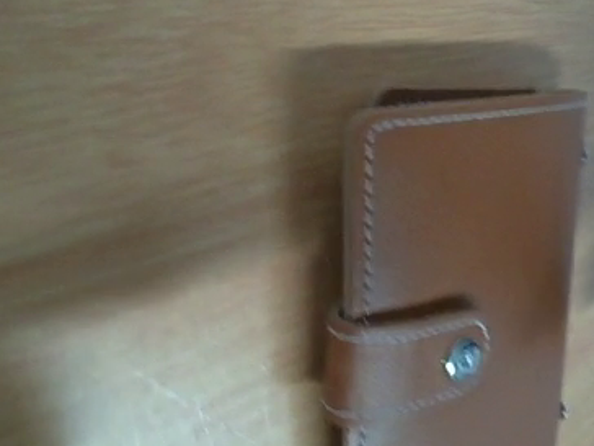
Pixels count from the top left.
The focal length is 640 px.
The spot at pixel <454, 350> sits 13.0 centimeters from the camera.
Between the spot at pixel <168, 213> and the spot at pixel <315, 195>, the distance is 3.1 centimeters.
The camera sees the spot at pixel <315, 195> at a depth of 12.6 centimeters.
The actual distance between the spot at pixel <369, 15> and the spot at pixel <333, 123> is close to 2.2 centimeters.
